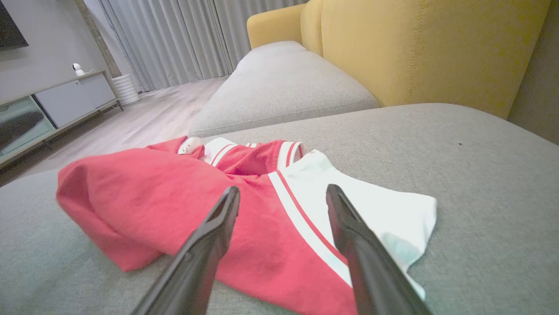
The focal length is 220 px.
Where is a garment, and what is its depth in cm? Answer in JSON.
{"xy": [138, 195], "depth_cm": 18.5}
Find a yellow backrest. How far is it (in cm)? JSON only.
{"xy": [429, 50], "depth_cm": 45.0}
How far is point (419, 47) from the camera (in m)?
0.455
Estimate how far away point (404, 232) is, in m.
0.172
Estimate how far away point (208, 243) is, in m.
0.076
